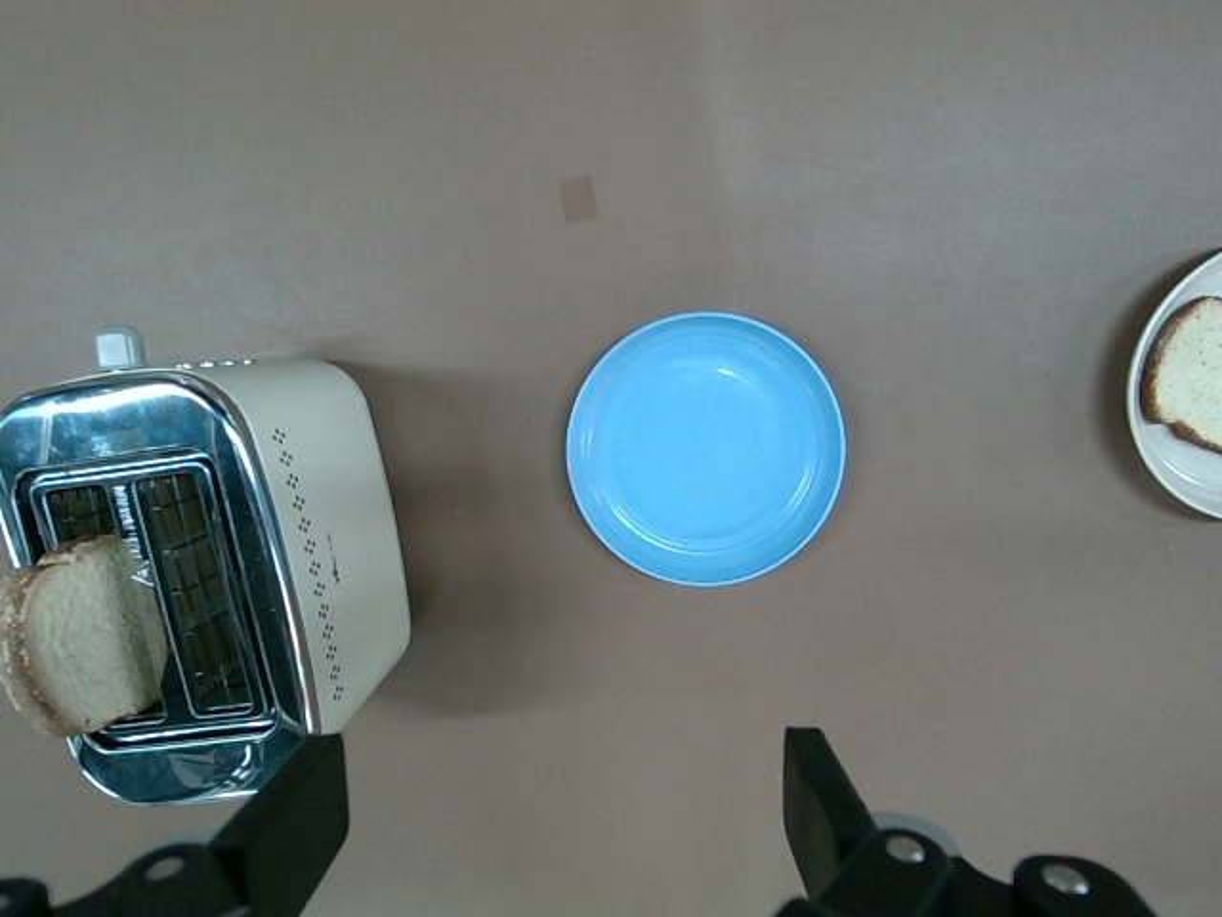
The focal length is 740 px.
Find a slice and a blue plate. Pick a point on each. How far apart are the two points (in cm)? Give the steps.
Slice: pixel (83, 635), depth ≈ 39.0 cm
Blue plate: pixel (707, 425), depth ≈ 54.3 cm
Gap across the image ≈ 37.0 cm
Depth gap = 54.3 − 39.0 = 15.3 cm
Distance = √(gap across the image² + depth gap²) = √(37.0² + 15.3²) = 40.0 cm
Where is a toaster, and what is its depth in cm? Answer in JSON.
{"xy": [235, 472], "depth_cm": 38.9}
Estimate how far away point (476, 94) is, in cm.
52.0
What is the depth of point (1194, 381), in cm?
51.4
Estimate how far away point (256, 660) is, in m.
0.413
